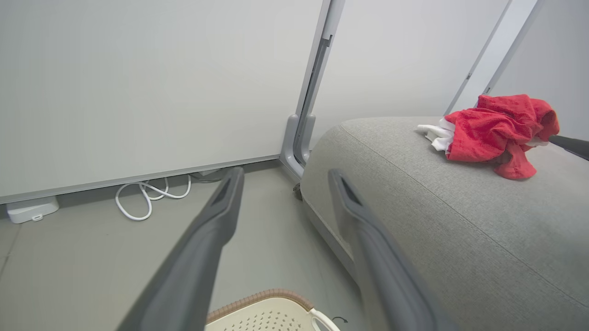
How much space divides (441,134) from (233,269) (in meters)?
0.540

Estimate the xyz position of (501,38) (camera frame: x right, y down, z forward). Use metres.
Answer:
(1.027, -0.593, 1.056)

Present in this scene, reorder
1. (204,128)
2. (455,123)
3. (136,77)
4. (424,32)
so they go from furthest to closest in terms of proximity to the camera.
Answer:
(424,32) > (204,128) > (136,77) > (455,123)

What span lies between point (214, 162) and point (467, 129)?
0.650 metres

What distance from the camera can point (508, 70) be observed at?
106.2 cm

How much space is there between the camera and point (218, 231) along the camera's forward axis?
76 mm

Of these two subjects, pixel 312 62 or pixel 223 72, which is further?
pixel 312 62

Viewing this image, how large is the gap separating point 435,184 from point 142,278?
0.598 m

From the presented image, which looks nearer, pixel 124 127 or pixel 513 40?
pixel 124 127

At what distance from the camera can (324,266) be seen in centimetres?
57.8

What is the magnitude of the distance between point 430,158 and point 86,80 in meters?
0.687

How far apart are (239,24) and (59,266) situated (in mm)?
660

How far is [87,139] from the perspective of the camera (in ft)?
1.604

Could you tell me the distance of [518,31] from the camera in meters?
0.995

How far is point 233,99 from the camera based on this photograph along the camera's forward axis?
2.060ft

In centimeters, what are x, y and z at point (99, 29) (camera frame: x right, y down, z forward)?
(-36.5, -24.2, 40.2)

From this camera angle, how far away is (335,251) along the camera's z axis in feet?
1.777

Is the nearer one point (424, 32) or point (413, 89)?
point (424, 32)

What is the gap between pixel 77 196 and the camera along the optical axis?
1.953 ft

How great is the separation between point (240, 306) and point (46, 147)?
527mm

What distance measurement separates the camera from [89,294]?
41.4 cm

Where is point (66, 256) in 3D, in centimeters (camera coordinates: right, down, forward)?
(-49.3, 21.4, 46.1)

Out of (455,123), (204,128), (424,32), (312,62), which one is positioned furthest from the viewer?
(424,32)
